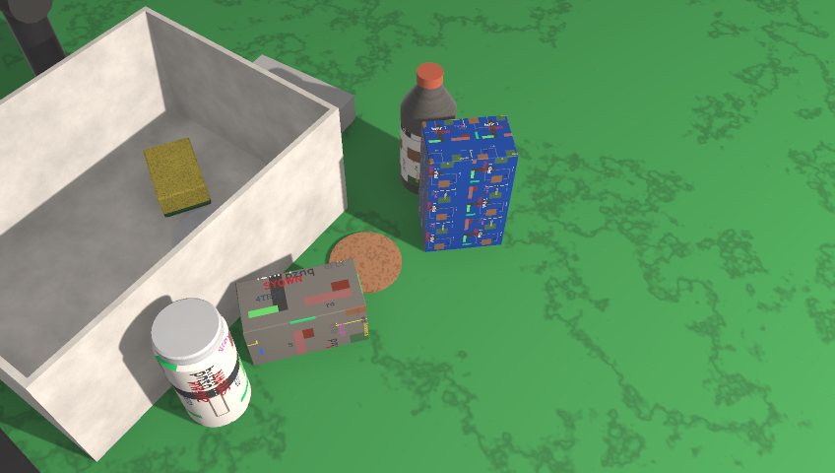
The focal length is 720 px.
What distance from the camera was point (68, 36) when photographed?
110.1cm

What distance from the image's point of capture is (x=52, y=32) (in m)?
0.92

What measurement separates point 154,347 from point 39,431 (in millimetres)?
215

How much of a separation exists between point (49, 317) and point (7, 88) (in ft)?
1.36

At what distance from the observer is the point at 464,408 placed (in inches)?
29.78

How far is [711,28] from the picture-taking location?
1.15m

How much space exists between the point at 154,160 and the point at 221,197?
0.09m

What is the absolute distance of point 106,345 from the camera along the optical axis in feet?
2.10

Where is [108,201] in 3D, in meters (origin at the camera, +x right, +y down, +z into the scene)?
(-0.389, -0.044, 0.908)

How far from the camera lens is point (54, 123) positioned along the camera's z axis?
33.06 inches

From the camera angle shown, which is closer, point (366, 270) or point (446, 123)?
point (446, 123)

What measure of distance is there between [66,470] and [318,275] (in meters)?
0.31

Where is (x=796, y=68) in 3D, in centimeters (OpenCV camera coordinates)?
(57.3, -25.4, 109.1)

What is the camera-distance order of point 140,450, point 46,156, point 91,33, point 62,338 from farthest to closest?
point 91,33, point 46,156, point 62,338, point 140,450

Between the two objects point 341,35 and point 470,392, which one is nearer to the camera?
point 470,392

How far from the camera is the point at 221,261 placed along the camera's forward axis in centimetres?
72.9

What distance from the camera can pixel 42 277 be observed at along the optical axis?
0.84m
